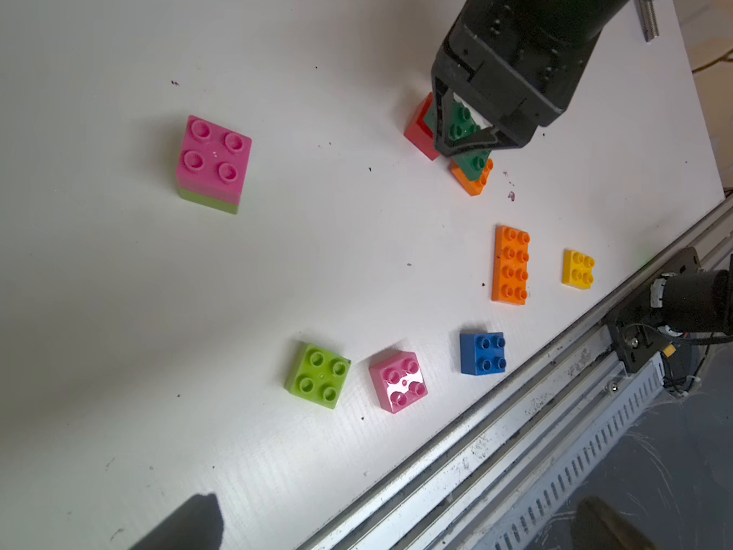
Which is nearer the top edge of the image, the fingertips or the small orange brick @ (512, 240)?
the small orange brick @ (512, 240)
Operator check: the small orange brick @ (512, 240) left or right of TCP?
right
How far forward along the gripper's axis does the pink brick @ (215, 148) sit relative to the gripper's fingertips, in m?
0.146 m
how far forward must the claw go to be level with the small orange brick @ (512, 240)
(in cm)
25.0 cm
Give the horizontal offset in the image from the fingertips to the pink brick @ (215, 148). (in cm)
9.5 cm to the left
